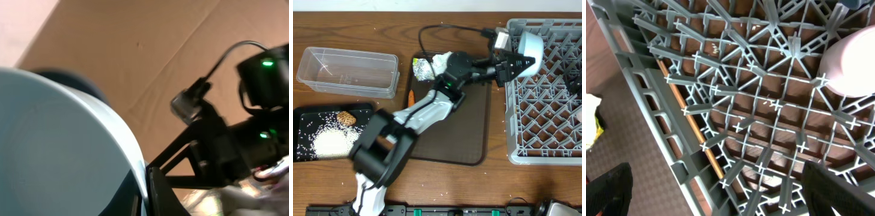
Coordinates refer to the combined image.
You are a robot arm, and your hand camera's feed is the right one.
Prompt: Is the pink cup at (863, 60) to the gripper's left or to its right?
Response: right

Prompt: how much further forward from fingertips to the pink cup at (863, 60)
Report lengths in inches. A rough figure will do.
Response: 4in

